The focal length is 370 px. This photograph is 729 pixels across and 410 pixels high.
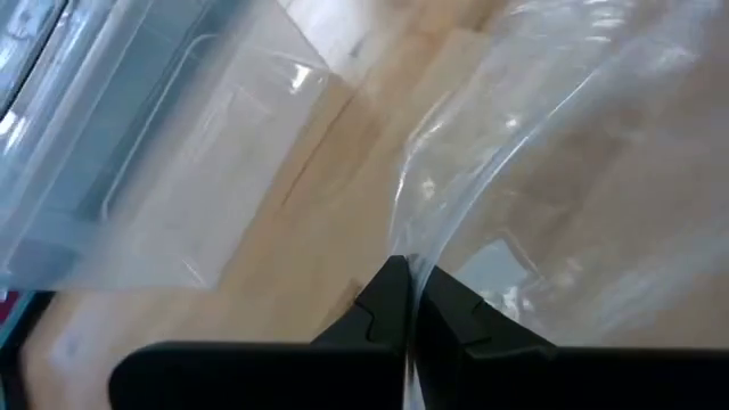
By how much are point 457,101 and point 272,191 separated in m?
0.159

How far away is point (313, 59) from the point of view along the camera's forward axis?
1.053 feet

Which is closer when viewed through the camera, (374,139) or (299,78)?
(374,139)

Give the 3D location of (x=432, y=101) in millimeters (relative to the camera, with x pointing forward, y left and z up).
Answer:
(250, -44, 72)

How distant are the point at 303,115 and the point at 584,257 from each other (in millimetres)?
228

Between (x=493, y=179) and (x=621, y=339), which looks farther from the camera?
(x=493, y=179)

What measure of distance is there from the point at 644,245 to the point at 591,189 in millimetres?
35

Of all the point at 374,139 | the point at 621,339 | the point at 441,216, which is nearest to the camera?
the point at 621,339

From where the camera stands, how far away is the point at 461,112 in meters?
0.236

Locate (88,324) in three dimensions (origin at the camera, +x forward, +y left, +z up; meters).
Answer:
(0.378, 0.289, -0.120)

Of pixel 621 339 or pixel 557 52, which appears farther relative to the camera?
pixel 557 52

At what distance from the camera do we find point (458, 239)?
8.41 inches

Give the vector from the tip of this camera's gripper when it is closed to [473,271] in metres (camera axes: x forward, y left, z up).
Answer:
(0.095, -0.049, -0.016)

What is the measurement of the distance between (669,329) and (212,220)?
1.048ft

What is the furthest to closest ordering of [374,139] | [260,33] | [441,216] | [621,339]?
[260,33] → [374,139] → [441,216] → [621,339]

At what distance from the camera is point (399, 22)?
28.5cm

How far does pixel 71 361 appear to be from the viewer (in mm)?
375

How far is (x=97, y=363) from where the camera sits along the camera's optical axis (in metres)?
0.352

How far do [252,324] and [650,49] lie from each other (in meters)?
0.301

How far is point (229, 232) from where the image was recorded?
1.021ft

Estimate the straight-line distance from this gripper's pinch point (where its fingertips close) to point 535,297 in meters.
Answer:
0.111

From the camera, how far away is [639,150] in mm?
182

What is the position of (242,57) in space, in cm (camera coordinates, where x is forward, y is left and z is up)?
(37.6, 12.8, 15.4)

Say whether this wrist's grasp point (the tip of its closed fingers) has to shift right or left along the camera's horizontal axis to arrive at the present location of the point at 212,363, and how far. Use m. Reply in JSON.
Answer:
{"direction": "left", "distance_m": 0.025}

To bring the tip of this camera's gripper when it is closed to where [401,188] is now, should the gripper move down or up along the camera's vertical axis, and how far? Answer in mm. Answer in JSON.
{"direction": "up", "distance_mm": 32}

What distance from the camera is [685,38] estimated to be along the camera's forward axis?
186 millimetres

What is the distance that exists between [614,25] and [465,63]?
84mm
